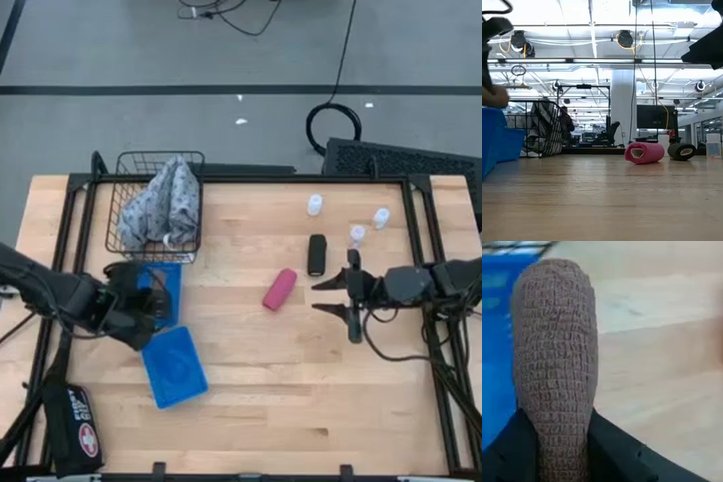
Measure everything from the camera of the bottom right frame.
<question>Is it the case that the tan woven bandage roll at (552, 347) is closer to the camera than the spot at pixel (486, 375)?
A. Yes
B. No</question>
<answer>A</answer>
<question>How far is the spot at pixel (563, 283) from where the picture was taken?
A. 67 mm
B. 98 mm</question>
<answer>B</answer>
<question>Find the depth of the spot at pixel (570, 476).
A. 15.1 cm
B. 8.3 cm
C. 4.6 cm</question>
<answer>B</answer>
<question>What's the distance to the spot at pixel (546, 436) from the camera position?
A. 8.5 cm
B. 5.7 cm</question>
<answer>A</answer>
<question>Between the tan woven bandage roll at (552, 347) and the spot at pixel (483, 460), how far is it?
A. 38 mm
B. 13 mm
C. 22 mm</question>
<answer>A</answer>
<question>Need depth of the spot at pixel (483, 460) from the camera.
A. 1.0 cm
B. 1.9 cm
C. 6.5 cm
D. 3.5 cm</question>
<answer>C</answer>
